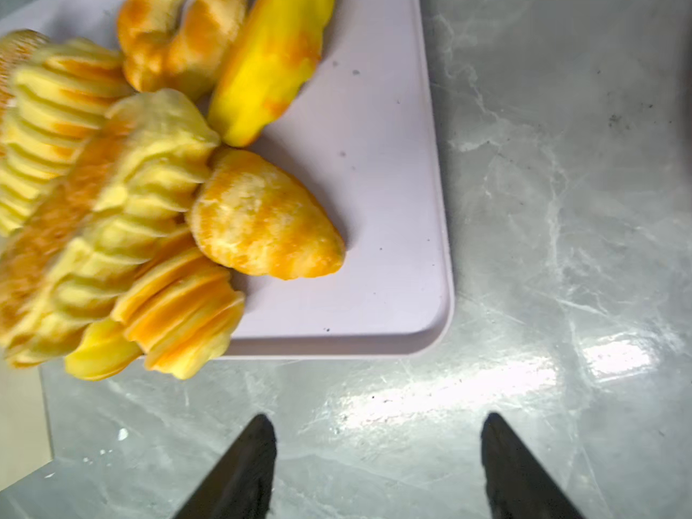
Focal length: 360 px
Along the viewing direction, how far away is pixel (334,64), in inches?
Approx. 8.3 in.
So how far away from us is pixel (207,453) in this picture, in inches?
Approx. 12.2 in.
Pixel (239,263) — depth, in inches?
Approx. 8.6 in.
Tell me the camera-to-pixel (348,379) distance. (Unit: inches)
Approx. 9.7 in.
